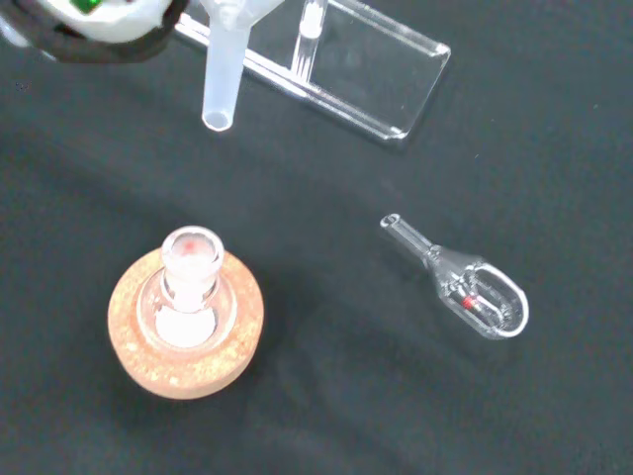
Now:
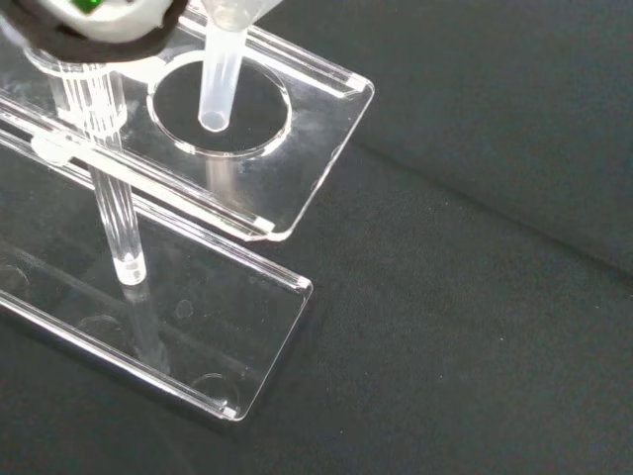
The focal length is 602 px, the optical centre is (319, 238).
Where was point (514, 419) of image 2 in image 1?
[610, 157]
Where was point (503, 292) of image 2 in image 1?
[599, 72]
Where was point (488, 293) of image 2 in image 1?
[587, 71]
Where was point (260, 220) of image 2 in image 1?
out of view
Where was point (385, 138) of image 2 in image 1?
out of view
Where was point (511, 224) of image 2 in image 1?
[604, 24]
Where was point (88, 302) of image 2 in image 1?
[277, 50]
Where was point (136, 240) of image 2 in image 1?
out of view
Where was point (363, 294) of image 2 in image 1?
[488, 64]
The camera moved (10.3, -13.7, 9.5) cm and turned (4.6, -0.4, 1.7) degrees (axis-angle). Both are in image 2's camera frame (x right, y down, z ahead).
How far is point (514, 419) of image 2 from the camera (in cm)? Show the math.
In image 1: (610, 157)
Lens distortion: small
With the camera's turn undone = (610, 157) rotated by (-4.6, 0.4, -1.7) degrees = (611, 197)
Parallax in y = 197 - 419 = -222 px
Pixels from centre = 197 - 238 = -41 px
Depth = (focal length * move down - pixels from centre * move ahead) / parallax = (602 * (-13.7) - (-41) * 9.5) / (-222) = (-8247.4 - (-389.5)) / (-222) = -7857.9 / (-222) = 35.4 cm
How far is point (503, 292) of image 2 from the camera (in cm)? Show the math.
In image 1: (599, 72)
Lens distortion: small
With the camera's turn undone = (599, 72) rotated by (-4.6, 0.4, -1.7) degrees = (594, 114)
Parallax in y = 114 - 292 = -178 px
Pixels from centre = 114 - 238 = -124 px
Depth = (focal length * move down - pixels from centre * move ahead) / parallax = (602 * (-13.7) - (-124) * 9.5) / (-178) = (-8247.4 - (-1178)) / (-178) = -7069.4 / (-178) = 39.7 cm
